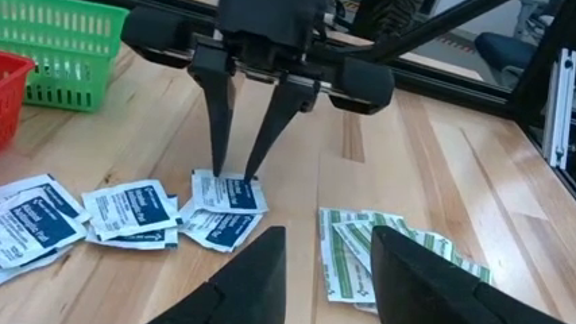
Q1. What's the distance to the spot at pixel (55, 139) from the camera position?
A1. Roughly 31.6 centimetres.

Q2. Quick check: how far is the spot at pixel (304, 201) from the spot at pixel (495, 72)?
A2. Roughly 234.7 centimetres.

Q3. What is the distance between the camera and the spot at pixel (343, 201)?
A3. Roughly 33.9 centimetres.

Q4. In terms of distance from the camera, does the spot at pixel (277, 238) exceed the spot at pixel (304, 201)? Answer yes or no.
A4. No.

Q5. Please report the distance between the lens and the spot at pixel (495, 72).
A5. Roughly 233.6 centimetres.

Q6. depth from camera for the spot at pixel (246, 228)
A6. Roughly 28.5 centimetres.

